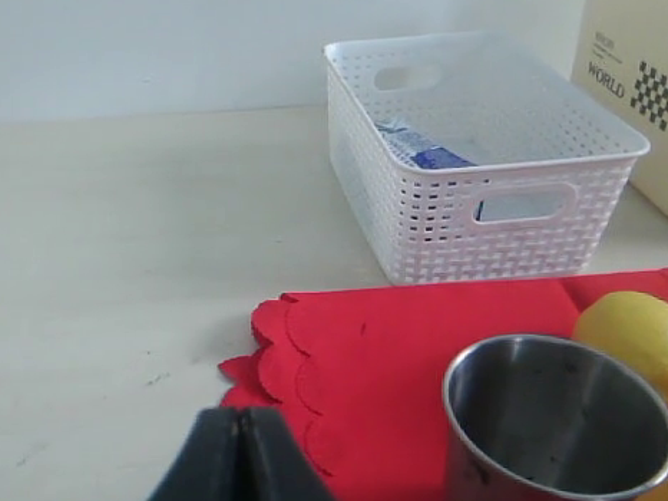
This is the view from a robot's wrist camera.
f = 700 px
Q1. If fog creeps into the image from the bottom edge, which of the cup or the lemon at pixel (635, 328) is swallowed first?
A1. the cup

Q2. Sweeping a ruler's edge top-to-bottom across the picture, which object does it meet first, the lemon or the cup?
A2. the lemon

Q3. Would nudging the camera leftward bring the cup closer to the middle of the view?
A3. no

Q4. To approach the cup from its side facing away from the gripper, should you come in from the right or left, in the camera's view?
A4. right

Q5. A hand reaching in from which edge of the photo is more likely to knock the lemon, left or right?
A5. right

